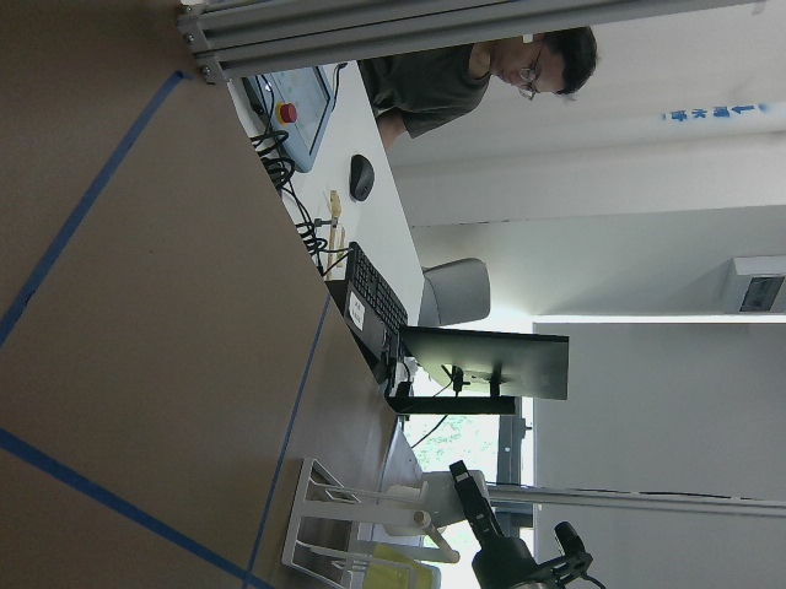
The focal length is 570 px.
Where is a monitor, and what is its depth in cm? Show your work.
Pixel: (511, 365)
Opposite edges: (415, 358), (568, 368)
Apparent size = sqrt((568 - 415)^2 + (368 - 358)^2) = 153 px
True size: about 31.6 cm
Depth = focal length * true size / apparent size = 570 * 31.6 / 153 = 117.7 cm
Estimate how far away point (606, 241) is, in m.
2.407
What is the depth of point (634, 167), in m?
2.374
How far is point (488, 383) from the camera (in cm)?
131.9
